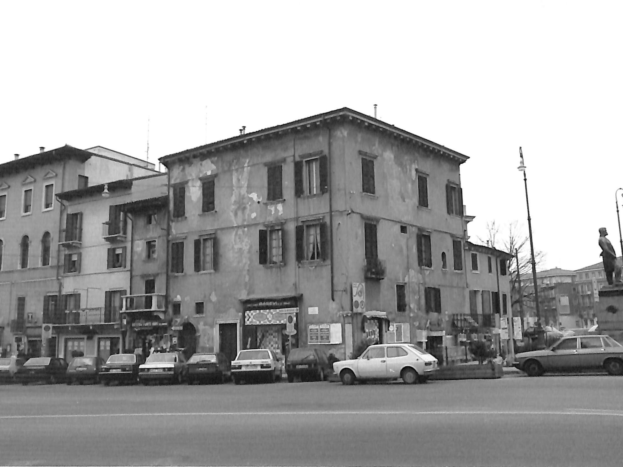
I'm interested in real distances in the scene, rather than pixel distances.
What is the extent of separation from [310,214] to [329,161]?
8.74 feet

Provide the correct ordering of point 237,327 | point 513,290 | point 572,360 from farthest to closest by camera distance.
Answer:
point 513,290, point 237,327, point 572,360

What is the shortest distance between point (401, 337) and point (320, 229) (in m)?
6.62

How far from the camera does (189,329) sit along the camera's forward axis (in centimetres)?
3280

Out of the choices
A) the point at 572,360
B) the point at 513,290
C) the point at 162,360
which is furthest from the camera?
the point at 513,290

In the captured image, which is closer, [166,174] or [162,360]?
[162,360]

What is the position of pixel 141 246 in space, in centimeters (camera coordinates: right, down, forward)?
(-975, 77, 3571)

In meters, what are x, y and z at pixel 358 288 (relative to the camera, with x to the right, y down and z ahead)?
(2.13, 2.47, 28.20)

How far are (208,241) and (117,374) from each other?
9185 millimetres

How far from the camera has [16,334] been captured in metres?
29.4

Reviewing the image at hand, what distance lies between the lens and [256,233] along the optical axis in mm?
31216

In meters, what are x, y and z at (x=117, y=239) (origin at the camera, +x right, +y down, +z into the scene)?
(-11.37, 0.34, 36.49)

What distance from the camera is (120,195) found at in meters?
36.9

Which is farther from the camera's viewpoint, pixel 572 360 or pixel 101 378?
pixel 101 378

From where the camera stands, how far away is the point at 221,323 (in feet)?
104

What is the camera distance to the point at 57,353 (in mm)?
36742

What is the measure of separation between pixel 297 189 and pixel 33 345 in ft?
50.0

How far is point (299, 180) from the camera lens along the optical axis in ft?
98.9

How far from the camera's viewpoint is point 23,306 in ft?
102

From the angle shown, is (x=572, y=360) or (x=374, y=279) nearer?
(x=572, y=360)

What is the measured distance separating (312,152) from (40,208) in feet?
48.7

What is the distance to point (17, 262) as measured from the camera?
2347 centimetres

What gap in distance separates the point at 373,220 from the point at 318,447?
73.9ft
